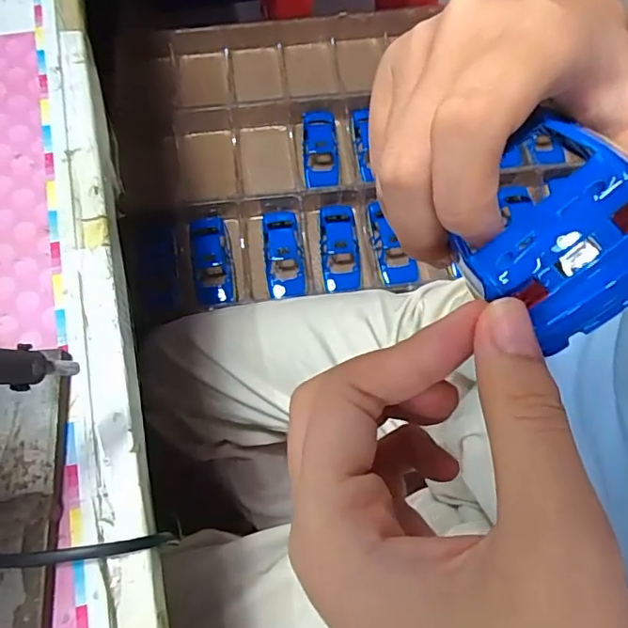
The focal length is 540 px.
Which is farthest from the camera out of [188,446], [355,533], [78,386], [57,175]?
[188,446]

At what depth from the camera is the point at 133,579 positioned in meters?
0.237

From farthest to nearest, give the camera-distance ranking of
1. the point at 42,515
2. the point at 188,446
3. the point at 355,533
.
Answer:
the point at 188,446 → the point at 42,515 → the point at 355,533

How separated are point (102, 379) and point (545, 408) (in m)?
0.220

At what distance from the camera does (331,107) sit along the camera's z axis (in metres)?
0.769

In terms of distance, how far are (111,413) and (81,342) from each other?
1.58 inches

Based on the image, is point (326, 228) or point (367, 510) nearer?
point (367, 510)

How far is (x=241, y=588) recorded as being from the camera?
423mm

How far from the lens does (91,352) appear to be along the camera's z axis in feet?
0.888

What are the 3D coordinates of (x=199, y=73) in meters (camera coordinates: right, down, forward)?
(-0.184, -0.388, 0.865)

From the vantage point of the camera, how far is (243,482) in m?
0.724

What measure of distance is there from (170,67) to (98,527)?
783mm

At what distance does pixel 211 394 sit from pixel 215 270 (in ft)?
0.589

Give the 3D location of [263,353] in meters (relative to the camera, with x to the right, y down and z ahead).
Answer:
(-0.051, 0.040, 0.548)

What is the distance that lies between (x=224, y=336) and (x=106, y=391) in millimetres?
310

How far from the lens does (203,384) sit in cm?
59.4

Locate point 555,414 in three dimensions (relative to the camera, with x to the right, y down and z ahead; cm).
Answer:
(4.8, 2.0, 10.6)

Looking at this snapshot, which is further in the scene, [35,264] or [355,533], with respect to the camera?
[35,264]

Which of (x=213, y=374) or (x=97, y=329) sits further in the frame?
(x=213, y=374)

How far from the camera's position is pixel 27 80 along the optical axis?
1.081 feet

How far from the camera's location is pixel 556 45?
12.2 cm

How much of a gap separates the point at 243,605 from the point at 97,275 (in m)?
0.281

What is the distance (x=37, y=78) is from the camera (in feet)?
1.079
